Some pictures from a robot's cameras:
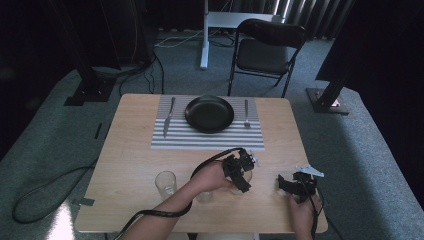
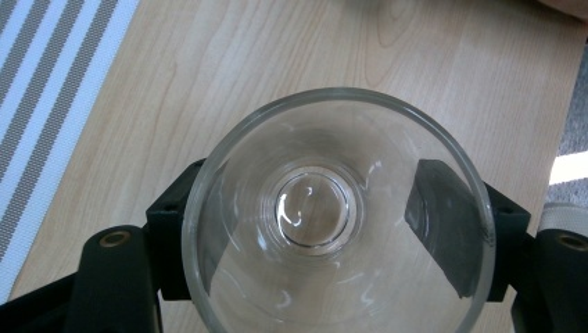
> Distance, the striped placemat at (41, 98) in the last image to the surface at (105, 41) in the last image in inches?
2.3in
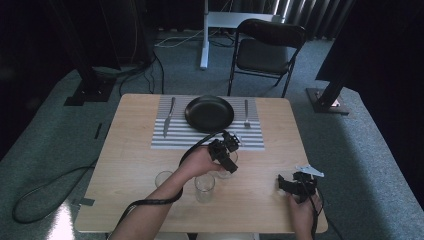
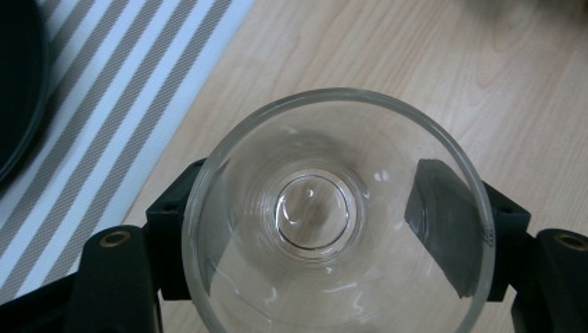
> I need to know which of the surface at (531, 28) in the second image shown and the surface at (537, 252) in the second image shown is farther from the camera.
The surface at (531, 28) in the second image shown
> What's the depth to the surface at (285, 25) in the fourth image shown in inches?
8.5in
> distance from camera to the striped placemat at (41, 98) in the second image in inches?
7.9in
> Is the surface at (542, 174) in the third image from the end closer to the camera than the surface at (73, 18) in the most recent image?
Yes
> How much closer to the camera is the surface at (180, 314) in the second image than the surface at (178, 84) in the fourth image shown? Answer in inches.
1.1in
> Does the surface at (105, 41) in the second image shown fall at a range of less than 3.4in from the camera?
No
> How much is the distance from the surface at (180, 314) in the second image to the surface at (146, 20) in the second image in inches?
7.8in
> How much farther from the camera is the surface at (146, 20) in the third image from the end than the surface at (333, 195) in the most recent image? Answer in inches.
1.7in
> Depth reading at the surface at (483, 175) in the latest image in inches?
8.0in
